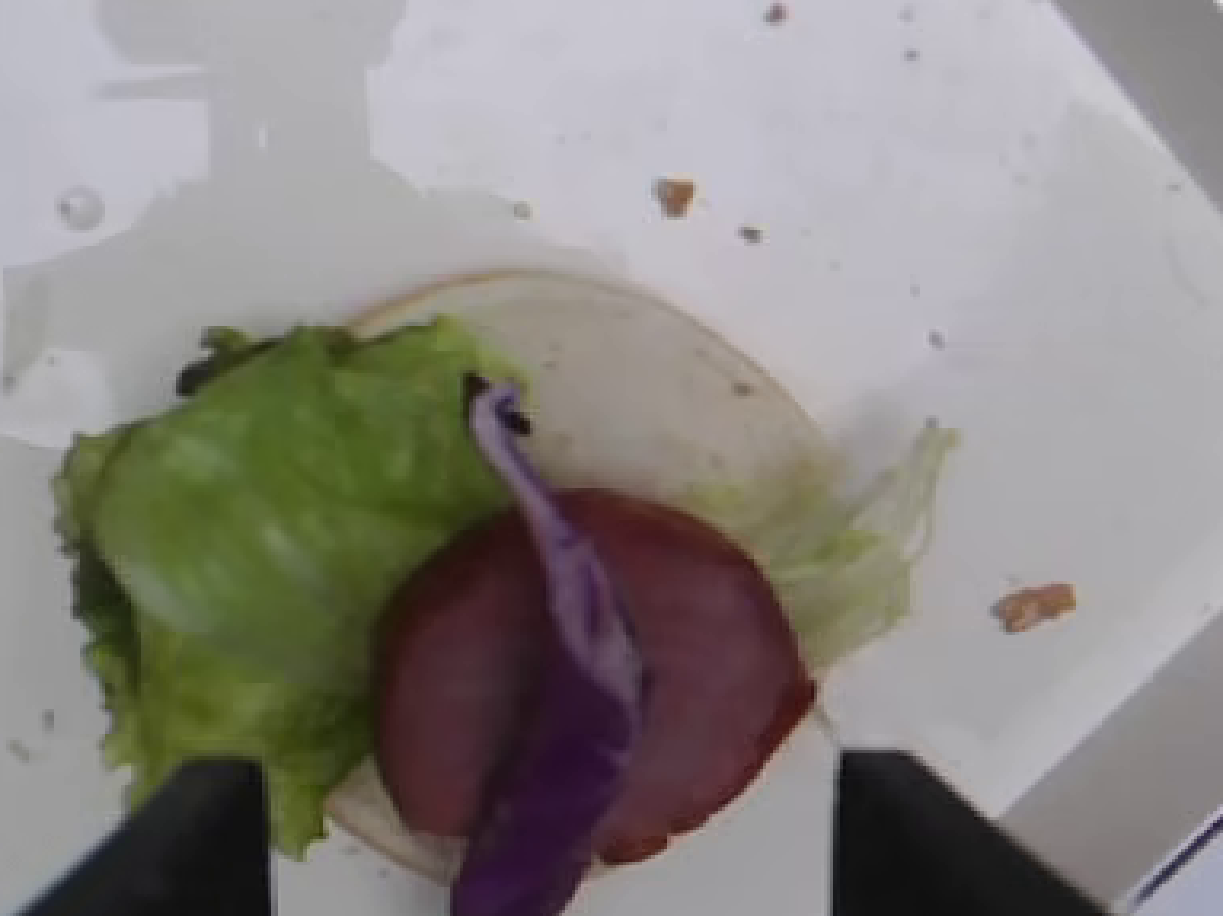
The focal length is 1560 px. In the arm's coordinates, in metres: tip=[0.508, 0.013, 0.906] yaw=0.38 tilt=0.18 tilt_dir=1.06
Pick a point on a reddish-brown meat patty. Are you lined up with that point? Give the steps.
Reddish-brown meat patty: at (464, 627)
Spot straight below the gripper: (458, 575)
Gap right in the image ≈ 0.001 m
Gap up in the image ≈ -0.007 m
Image right, in the arm's axes = (cos(yaw), sin(yaw)) = (cos(0.38), sin(0.38)) = (0.929, 0.371)
Image up, in the arm's axes = (-sin(yaw), cos(yaw)) = (-0.371, 0.929)
Move = gap right × image right + gap up × image up = 0.001 × (0.929, 0.371) + (-0.007) × (-0.371, 0.929) = (0.004, -0.006) m
Goal = tip + move = (0.508, 0.013) + (0.004, -0.006) = (0.512, 0.007) m
Length of the move = √(0.004² + (-0.006)²) = 0.007 m
Lined up (within 0.02 m)? 0.007 < 0.02, so yes
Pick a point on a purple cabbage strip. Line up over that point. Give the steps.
Purple cabbage strip: at (528, 853)
Spot straight below the gripper: (458, 575)
Gap right in the image ≈ 0.009 m
Gap up in the image ≈ -0.040 m
Image right, in the arm's axes = (cos(yaw), sin(yaw)) = (cos(0.38), sin(0.38)) = (0.929, 0.371)
Image up, in the arm's axes = (-sin(yaw), cos(yaw)) = (-0.371, 0.929)
Move = gap right × image right + gap up × image up = 0.009 × (0.929, 0.371) + (-0.040) × (-0.371, 0.929) = (0.023, -0.034) m
Goal = tip + move = (0.508, 0.013) + (0.023, -0.034) = (0.531, -0.021) m
Length of the move = √(0.023² + (-0.034)²) = 0.041 m
Already lined up (within 0.02 m)? 0.041 ≥ 0.02, so no
